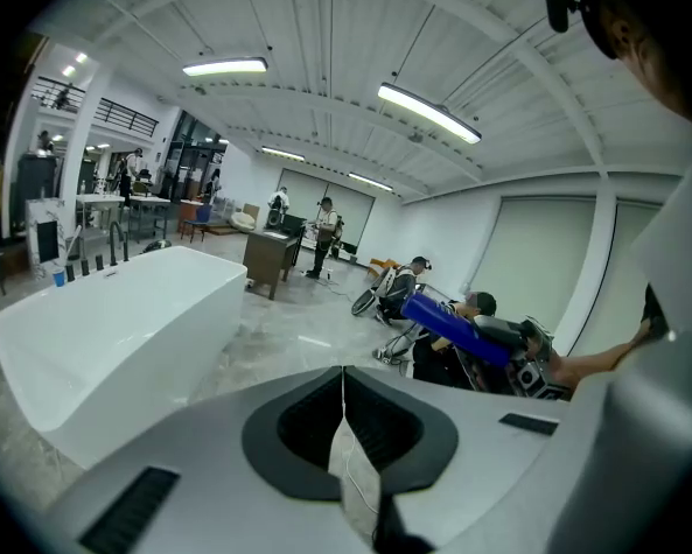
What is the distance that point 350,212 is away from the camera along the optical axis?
4846 millimetres

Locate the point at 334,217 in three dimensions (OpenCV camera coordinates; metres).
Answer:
(-0.200, -1.041, 2.989)

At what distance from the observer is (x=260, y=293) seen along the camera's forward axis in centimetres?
210.1

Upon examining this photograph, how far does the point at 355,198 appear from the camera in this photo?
4739 millimetres

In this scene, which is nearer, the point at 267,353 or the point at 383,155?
the point at 267,353

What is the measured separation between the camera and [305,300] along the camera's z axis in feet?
7.749

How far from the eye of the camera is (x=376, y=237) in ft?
16.510

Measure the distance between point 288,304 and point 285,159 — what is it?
4.412m

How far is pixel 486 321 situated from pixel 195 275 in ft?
4.305

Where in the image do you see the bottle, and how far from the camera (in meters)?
[460, 329], 0.203 meters

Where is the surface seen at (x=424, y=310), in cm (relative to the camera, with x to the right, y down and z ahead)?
(9.7, 4.2, 20.8)

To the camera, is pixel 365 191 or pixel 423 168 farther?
pixel 365 191

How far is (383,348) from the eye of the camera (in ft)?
6.132

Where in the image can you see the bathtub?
[97,329]

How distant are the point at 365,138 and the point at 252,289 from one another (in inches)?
127.89

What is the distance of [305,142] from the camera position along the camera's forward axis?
357.5 centimetres

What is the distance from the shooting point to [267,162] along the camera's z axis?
14.097 feet

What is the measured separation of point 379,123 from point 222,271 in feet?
8.708
